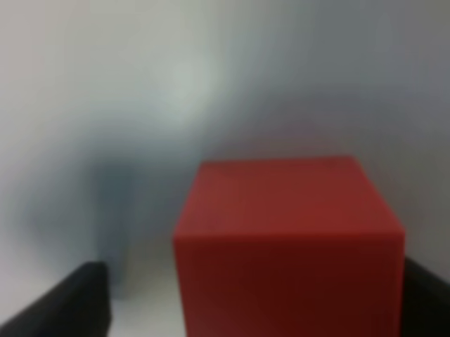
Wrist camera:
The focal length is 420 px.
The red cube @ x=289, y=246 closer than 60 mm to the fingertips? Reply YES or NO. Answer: YES
